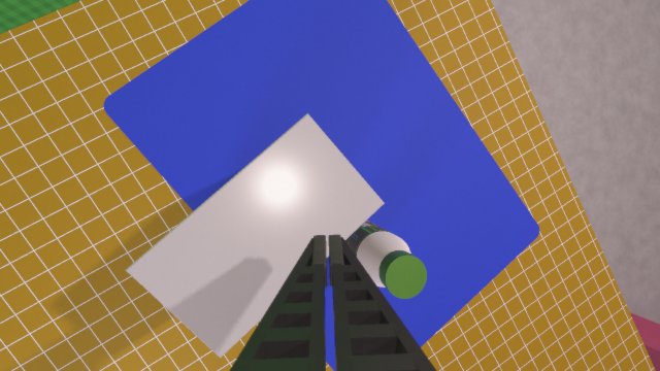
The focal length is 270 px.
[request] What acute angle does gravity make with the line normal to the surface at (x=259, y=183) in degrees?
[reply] 0
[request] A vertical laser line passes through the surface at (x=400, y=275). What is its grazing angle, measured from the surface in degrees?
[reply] 90
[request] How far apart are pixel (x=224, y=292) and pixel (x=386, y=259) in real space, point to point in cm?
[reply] 10.8
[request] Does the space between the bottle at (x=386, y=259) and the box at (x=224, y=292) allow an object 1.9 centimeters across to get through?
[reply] Yes
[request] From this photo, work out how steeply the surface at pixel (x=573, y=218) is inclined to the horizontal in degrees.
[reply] 0
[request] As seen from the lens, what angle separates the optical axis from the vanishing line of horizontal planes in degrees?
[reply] 80
